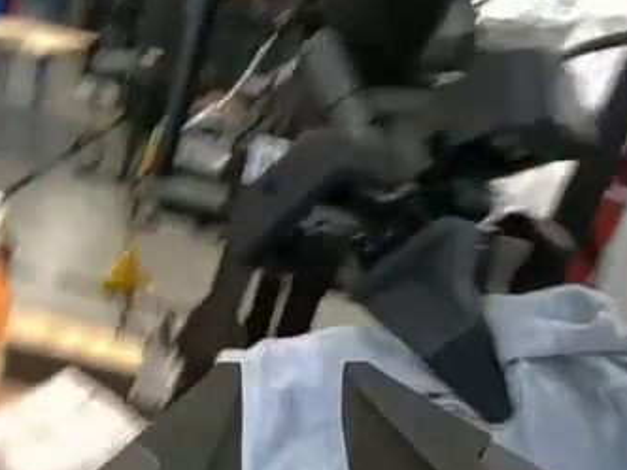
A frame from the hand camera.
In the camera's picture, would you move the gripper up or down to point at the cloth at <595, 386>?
Down.
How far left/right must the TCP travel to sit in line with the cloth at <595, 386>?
Right: 124 millimeters.
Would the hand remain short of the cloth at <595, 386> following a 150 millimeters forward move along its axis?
No.
